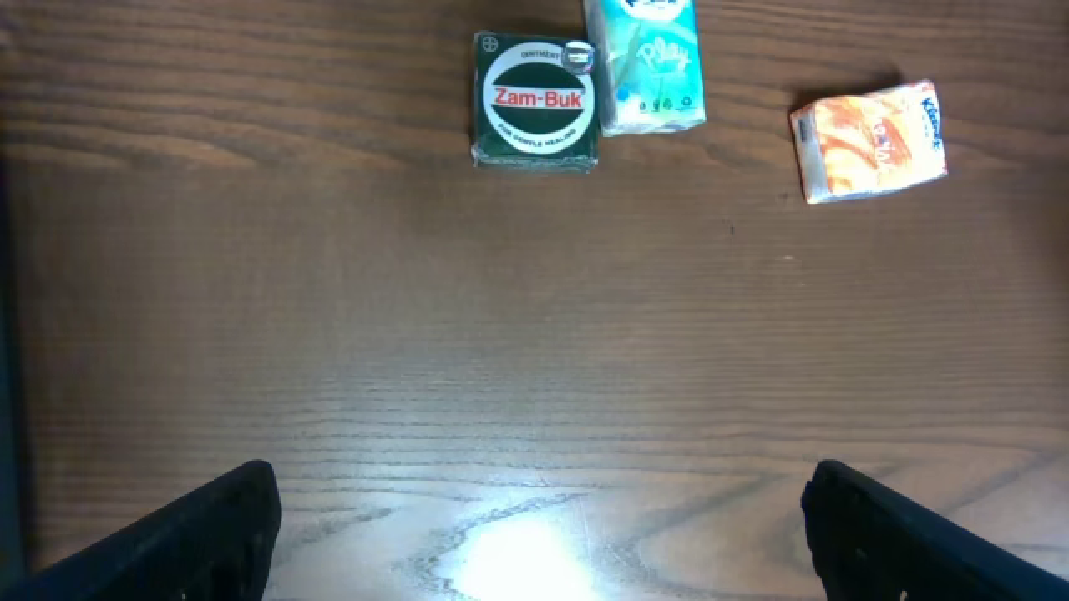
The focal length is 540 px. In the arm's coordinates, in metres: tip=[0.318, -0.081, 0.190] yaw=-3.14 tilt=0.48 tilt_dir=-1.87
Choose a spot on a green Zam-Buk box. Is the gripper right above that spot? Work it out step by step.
Green Zam-Buk box: pixel (537, 107)
Going straight down, the gripper lands at: (480, 363)
Error right in the image ≈ 0.025 m
Error up in the image ≈ 0.130 m
Image right, in the arm's axes = (cos(yaw), sin(yaw)) = (cos(-3.14), sin(-3.14)) = (-1.000, -0.002)
Image up, in the arm's axes = (-sin(yaw), cos(yaw)) = (0.002, -1.000)
Move = error right × image right + error up × image up = 0.025 × (-1.000, -0.002) + 0.130 × (0.002, -1.000) = (-0.025, -0.130) m
Goal = tip + move = (0.318, -0.081) + (-0.025, -0.130) = (0.293, -0.211) m
Length of the move = √((-0.025)² + (-0.130)²) = 0.132 m
Lined up (within 0.02 m)? 0.132 ≥ 0.02, so no
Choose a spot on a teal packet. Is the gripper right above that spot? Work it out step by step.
Teal packet: pixel (643, 30)
Going straight down, the gripper lands at: (480, 363)
Error right in the image ≈ 0.076 m
Error up in the image ≈ 0.169 m
Image right, in the arm's axes = (cos(yaw), sin(yaw)) = (cos(-3.14), sin(-3.14)) = (-1.000, -0.002)
Image up, in the arm's axes = (-sin(yaw), cos(yaw)) = (0.002, -1.000)
Move = error right × image right + error up × image up = 0.076 × (-1.000, -0.002) + 0.169 × (0.002, -1.000) = (-0.076, -0.169) m
Goal = tip + move = (0.318, -0.081) + (-0.076, -0.169) = (0.242, -0.250) m
Length of the move = √((-0.076)² + (-0.169)²) = 0.185 m
Lined up (within 0.02 m)? 0.185 ≥ 0.02, so no
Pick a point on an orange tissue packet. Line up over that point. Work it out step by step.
Orange tissue packet: pixel (866, 136)
Going straight down, the gripper lands at: (480, 363)
Error right in the image ≈ 0.203 m
Error up in the image ≈ 0.126 m
Image right, in the arm's axes = (cos(yaw), sin(yaw)) = (cos(-3.14), sin(-3.14)) = (-1.000, -0.002)
Image up, in the arm's axes = (-sin(yaw), cos(yaw)) = (0.002, -1.000)
Move = error right × image right + error up × image up = 0.203 × (-1.000, -0.002) + 0.126 × (0.002, -1.000) = (-0.203, -0.126) m
Goal = tip + move = (0.318, -0.081) + (-0.203, -0.126) = (0.115, -0.207) m
Length of the move = √((-0.203)² + (-0.126)²) = 0.239 m
Lined up before moving (within 0.02 m)? 0.239 ≥ 0.02, so no
